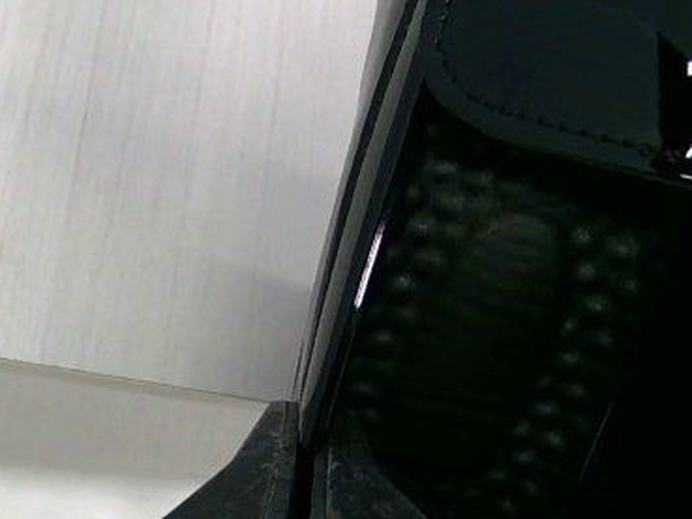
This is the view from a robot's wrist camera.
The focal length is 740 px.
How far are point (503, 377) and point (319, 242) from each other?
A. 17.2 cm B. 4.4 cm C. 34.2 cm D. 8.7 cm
D
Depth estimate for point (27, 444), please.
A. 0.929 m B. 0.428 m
B
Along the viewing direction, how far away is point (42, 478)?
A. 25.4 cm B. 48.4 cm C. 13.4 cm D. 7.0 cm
B
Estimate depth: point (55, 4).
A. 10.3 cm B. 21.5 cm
B
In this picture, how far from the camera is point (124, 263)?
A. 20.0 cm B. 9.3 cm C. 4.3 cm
A
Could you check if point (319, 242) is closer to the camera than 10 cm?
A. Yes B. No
B
